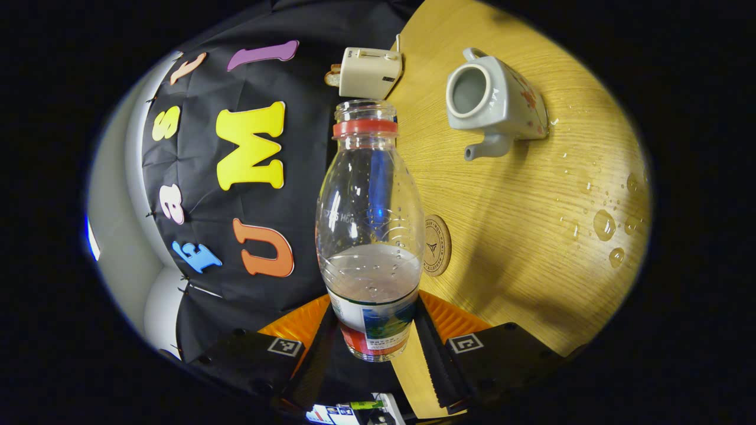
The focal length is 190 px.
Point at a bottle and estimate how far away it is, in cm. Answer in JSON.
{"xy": [368, 216], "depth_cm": 8.4}
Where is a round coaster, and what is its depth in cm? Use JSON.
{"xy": [437, 255], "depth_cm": 24.5}
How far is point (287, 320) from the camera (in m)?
0.09
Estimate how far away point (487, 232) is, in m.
0.16
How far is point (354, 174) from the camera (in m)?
0.08
